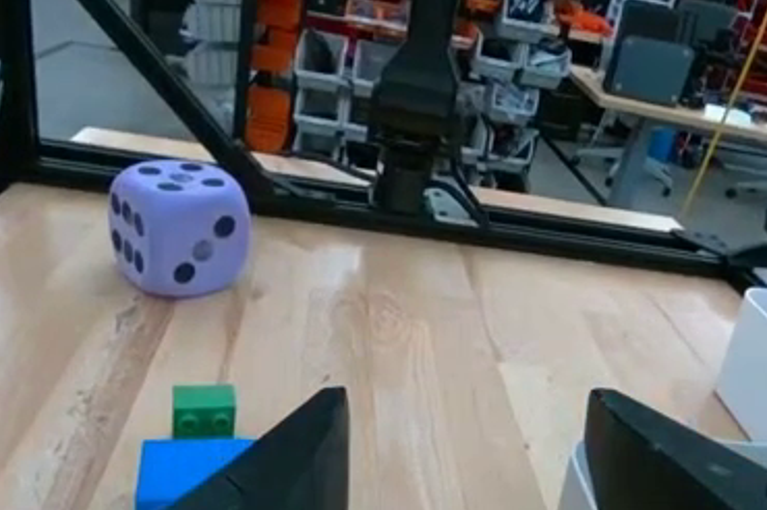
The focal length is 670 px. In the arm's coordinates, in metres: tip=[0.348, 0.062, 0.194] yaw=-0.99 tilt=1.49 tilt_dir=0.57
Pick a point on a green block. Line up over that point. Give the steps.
Green block: at (202, 403)
Spot straight below the gripper: below the picture
Gap right in the picture ≈ -0.097 m
Gap up in the picture ≈ 0.197 m
Picture right, in the arm's axes = (cos(yaw), sin(yaw)) = (cos(-0.99), sin(-0.99)) = (0.549, -0.836)
Picture up, in the arm's axes = (-sin(yaw), cos(yaw)) = (0.836, 0.549)
Move = gap right × picture right + gap up × picture up = -0.097 × (0.549, -0.836) + 0.197 × (0.836, 0.549) = (0.111, 0.189) m
Target = tip + move = (0.348, 0.062) + (0.111, 0.189) = (0.459, 0.251) m
Distance to move = √(0.111² + 0.189²) = 0.219 m
Lined up before moving (within 0.02 m)? 0.219 ≥ 0.02, so no
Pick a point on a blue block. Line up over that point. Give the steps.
Blue block: at (179, 461)
Spot straight below the gripper: below the picture
Gap right in the picture ≈ -0.096 m
Gap up in the picture ≈ 0.155 m
Picture right, in the arm's axes = (cos(yaw), sin(yaw)) = (cos(-0.99), sin(-0.99)) = (0.549, -0.836)
Picture up, in the arm's axes = (-sin(yaw), cos(yaw)) = (0.836, 0.549)
Move = gap right × picture right + gap up × picture up = -0.096 × (0.549, -0.836) + 0.155 × (0.836, 0.549) = (0.077, 0.165) m
Target = tip + move = (0.348, 0.062) + (0.077, 0.165) = (0.425, 0.227) m
Distance to move = √(0.077² + 0.165²) = 0.182 m
Lined up before moving (within 0.02 m)? 0.182 ≥ 0.02, so no
